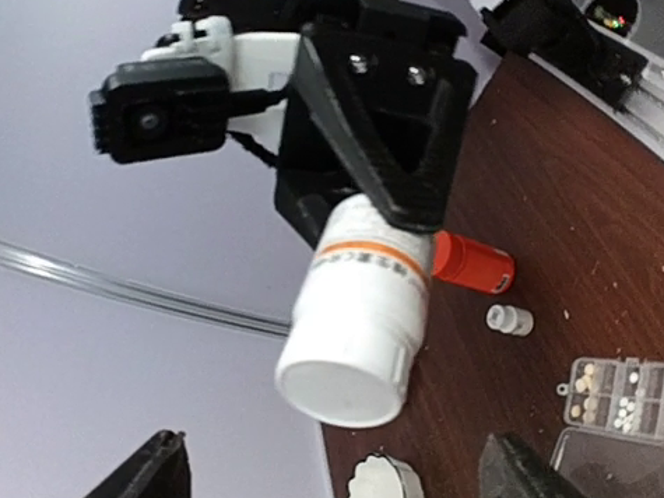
> State whether the orange bottle seen at (466,262) appears left or right of the gripper.
Looks like right.
> Along the approach direction, how far must the gripper still advance to reach the white cap seen at (341,371), in centimetres?
The white cap seen at (341,371): 1.0 centimetres.
> I need to point straight at the white cap seen at (341,371). How much left/right, how much up/down, in centimetres?
Approximately 0.1 centimetres to the right and 1.8 centimetres up.
> Would the gripper still be short of the orange bottle seen at (466,262) after advancing 20 centimetres in the direction it points?
Yes.
